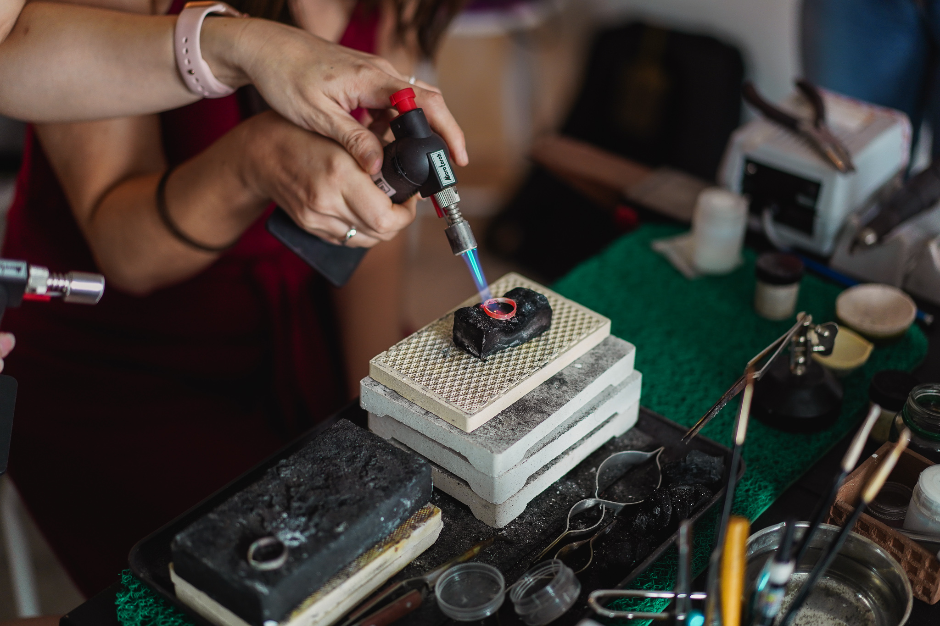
What depth would a depth sensor at the camera report for the micro torch located at (399, 184)? [cm] Round it.

Approximately 97 cm

Depth to the white plastic jar located at (718, 230), please. [cm] Round it.

Approximately 119 cm

Report the depth value at the pair of tongs located at (606, 480). [cm] Round it.

Approximately 95 cm

The black stand: less than 200 cm from camera? Answer yes or no.

Yes

For this image, determine the depth of the point at (196, 296). [cm] Round it.

Approximately 129 cm

What depth does the camera see the black soldering block located at (501, 329) at? [cm] Round it.

Approximately 92 cm

Taking depth into account, what's the distance between the micro torch located at (399, 184) and the point at (677, 364)? [cm] Round it.

Approximately 30 cm

